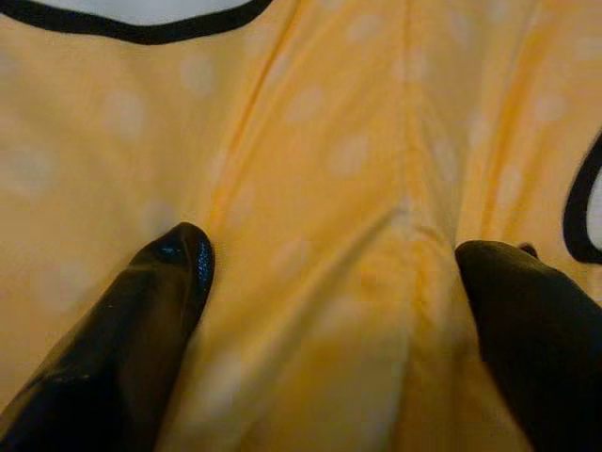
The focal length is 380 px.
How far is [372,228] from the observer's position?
88mm

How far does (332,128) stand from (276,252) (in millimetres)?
35

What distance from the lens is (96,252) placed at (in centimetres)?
9.1

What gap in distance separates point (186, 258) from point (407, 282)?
1.97 inches

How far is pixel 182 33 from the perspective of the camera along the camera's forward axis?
0.334ft

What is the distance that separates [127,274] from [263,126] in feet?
0.17

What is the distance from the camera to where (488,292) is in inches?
2.96

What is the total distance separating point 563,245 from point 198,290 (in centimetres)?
10.3

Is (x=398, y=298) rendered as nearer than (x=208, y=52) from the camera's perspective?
Yes

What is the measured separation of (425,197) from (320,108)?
36 mm

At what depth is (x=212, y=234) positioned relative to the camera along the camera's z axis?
99mm

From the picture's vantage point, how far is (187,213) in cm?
10.0

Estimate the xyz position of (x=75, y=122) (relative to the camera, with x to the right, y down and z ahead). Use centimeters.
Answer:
(-5.4, -2.4, 9.2)

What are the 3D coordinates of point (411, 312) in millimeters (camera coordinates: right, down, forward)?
(24, 19, 81)

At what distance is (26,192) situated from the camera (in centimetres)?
8.7

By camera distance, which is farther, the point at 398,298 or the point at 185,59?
the point at 185,59

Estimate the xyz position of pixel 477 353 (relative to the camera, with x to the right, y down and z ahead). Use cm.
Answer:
(3.7, 2.7, 7.9)

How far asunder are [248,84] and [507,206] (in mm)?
82

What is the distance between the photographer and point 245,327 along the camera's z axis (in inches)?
3.29

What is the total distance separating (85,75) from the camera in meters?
0.09
